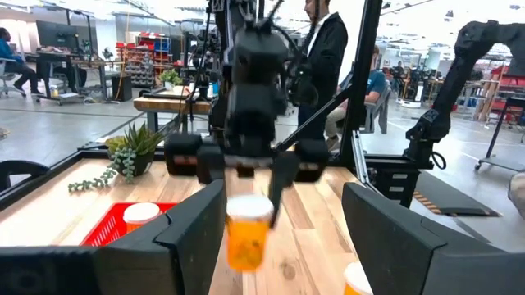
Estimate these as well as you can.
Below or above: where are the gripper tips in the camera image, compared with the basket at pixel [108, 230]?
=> Above
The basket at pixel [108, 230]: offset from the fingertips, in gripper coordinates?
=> Left by 22.2 centimetres / down by 16.9 centimetres / forward by 20.1 centimetres
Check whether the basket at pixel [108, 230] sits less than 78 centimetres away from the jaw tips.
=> Yes
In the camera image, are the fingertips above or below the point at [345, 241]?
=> Above
